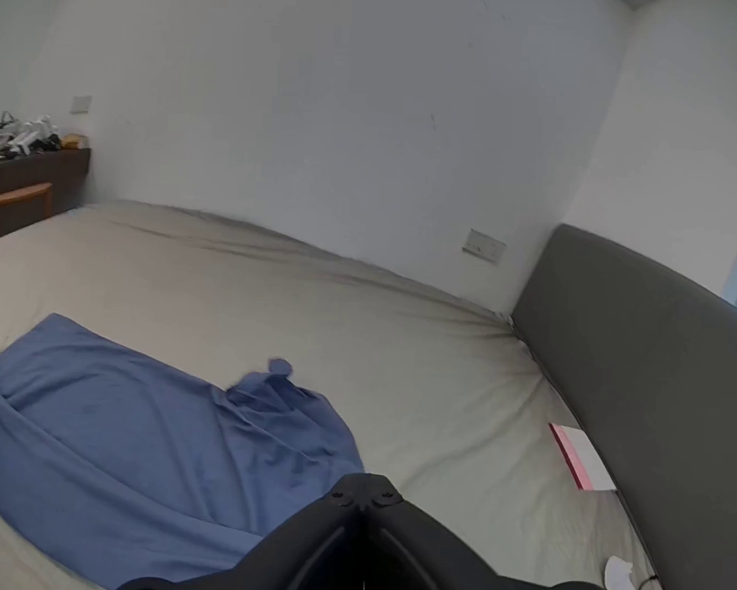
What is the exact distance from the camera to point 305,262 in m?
1.101

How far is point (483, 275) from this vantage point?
132.0cm

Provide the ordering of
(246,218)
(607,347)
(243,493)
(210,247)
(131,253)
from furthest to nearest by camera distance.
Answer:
(246,218) > (210,247) > (131,253) > (607,347) > (243,493)

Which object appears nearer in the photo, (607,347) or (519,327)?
(607,347)

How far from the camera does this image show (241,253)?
1.003m

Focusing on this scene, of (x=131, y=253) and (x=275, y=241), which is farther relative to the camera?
(x=275, y=241)

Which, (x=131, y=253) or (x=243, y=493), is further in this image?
(x=131, y=253)

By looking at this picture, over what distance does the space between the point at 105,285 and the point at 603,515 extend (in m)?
1.232

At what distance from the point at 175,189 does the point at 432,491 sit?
1.503 metres

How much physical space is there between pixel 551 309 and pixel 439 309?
1.410 feet

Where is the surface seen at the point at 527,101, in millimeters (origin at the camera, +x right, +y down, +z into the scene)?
(633, -820, 1040)

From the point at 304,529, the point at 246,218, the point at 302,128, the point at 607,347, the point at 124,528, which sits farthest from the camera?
the point at 246,218

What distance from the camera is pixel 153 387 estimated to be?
0.403 meters

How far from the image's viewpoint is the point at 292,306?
78.8cm

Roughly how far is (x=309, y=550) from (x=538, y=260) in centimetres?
142.3

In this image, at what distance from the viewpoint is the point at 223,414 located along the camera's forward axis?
39.8 centimetres

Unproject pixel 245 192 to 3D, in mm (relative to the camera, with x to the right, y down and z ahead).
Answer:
(-511, -447, 1233)

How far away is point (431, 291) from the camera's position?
127.3 cm

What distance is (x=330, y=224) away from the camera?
4.191 feet

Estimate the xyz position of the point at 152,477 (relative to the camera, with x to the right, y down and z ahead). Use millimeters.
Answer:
(-268, 211, 278)

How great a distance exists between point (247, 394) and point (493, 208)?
1177 millimetres

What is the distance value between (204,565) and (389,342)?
635 millimetres

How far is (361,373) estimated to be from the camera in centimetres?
62.6
